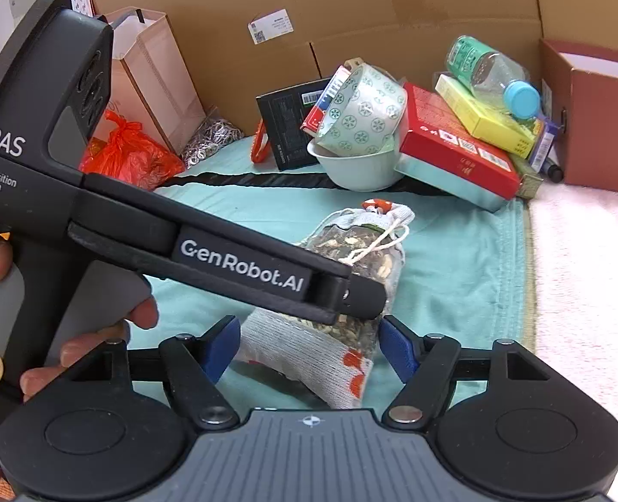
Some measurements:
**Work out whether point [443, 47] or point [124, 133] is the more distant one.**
My answer is point [124, 133].

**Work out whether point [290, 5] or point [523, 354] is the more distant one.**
My answer is point [290, 5].

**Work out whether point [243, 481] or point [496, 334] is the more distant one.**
My answer is point [496, 334].

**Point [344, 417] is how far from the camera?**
Close to 5.8 cm.

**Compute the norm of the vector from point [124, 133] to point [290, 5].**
Close to 35.5 cm.

